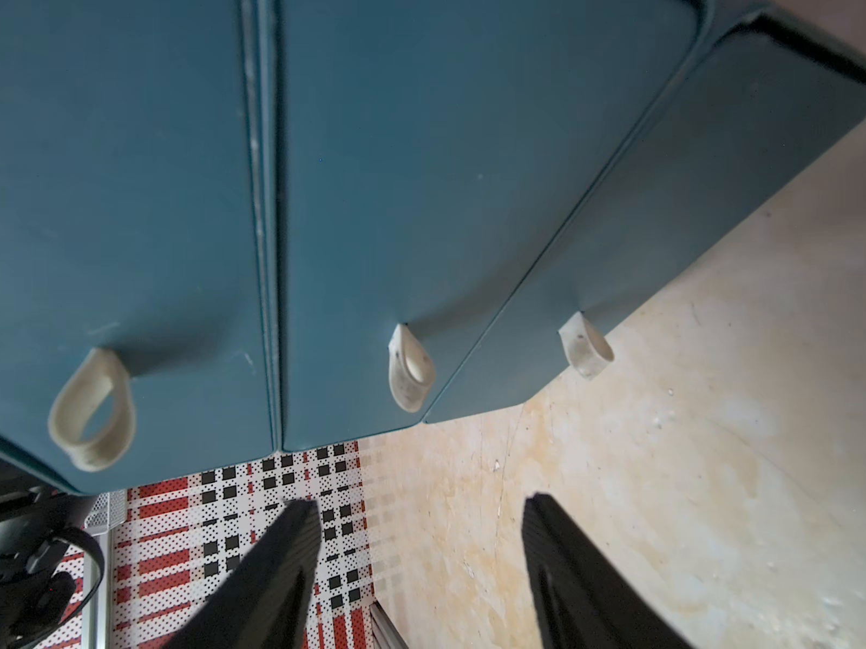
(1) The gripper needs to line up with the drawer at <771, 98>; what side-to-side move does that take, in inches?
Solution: Should be 2.8 in right.
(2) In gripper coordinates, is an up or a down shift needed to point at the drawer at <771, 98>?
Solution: You'd move up.
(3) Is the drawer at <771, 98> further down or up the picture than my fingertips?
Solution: The drawer at <771, 98> is further up in the picture.
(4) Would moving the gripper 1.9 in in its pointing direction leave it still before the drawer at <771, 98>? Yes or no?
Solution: no
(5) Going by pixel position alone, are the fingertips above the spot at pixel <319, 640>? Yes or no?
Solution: Yes.
